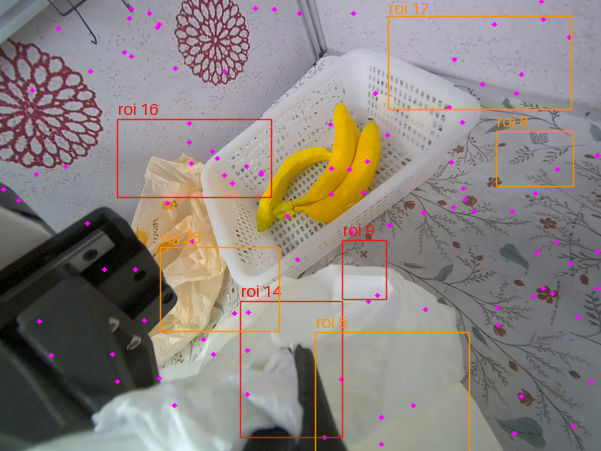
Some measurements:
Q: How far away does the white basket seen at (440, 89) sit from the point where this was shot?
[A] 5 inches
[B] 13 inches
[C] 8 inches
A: [B] 13 inches
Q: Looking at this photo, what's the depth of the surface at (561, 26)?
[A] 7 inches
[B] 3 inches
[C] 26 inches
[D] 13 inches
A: [D] 13 inches
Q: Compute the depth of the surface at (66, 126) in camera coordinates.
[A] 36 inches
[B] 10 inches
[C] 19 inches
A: [C] 19 inches
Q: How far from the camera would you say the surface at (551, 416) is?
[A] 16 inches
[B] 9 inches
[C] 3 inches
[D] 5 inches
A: [B] 9 inches
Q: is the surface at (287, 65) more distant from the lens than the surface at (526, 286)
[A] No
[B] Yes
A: [B] Yes
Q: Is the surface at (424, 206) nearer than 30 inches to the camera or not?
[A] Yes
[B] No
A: [A] Yes
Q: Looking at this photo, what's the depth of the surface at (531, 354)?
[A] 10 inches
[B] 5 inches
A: [A] 10 inches
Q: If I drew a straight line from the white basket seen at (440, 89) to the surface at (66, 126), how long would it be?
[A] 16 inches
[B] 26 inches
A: [B] 26 inches
